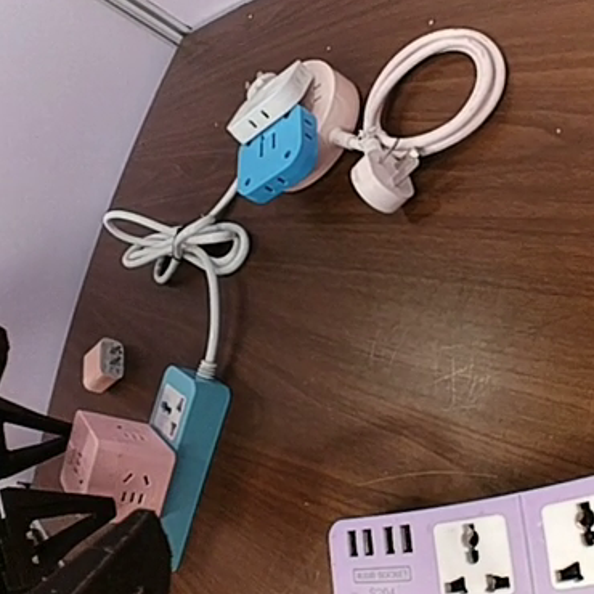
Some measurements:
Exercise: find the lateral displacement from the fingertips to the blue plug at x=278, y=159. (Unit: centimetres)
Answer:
6.9 left
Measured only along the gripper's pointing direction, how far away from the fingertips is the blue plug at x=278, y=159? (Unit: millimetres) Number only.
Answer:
284
